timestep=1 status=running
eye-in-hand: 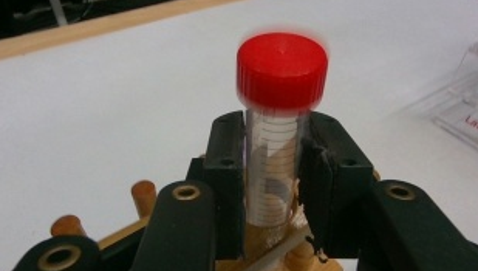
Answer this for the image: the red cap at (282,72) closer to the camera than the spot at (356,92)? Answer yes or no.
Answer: yes
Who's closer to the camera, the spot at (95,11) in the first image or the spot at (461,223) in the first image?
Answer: spot at (461,223) in the first image
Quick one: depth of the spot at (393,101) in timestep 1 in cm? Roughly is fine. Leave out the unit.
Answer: 31
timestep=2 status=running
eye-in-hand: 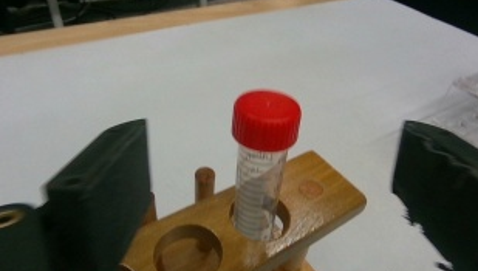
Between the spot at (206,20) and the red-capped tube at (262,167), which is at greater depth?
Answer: spot at (206,20)
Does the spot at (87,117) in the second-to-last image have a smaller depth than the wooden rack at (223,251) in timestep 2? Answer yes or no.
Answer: no
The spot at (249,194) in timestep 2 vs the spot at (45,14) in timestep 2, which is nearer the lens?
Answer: spot at (249,194) in timestep 2
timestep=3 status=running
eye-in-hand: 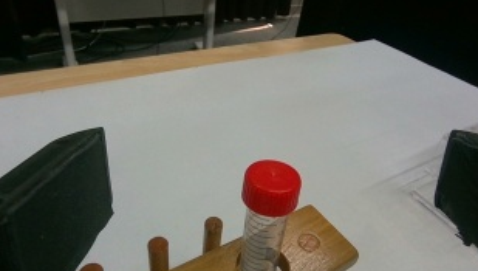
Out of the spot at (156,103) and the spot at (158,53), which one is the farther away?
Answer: spot at (158,53)
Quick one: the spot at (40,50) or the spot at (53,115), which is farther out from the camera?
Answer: spot at (40,50)
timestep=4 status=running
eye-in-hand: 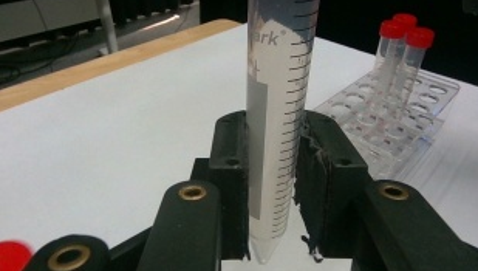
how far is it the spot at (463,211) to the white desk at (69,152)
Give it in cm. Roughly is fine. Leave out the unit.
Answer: 37
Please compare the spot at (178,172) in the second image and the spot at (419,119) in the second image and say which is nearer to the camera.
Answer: spot at (178,172) in the second image
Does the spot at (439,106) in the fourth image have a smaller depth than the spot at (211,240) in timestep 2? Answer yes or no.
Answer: no
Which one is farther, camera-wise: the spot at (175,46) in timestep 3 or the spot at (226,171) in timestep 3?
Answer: spot at (175,46) in timestep 3
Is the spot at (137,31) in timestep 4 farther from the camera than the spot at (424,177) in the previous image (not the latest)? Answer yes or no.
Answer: yes
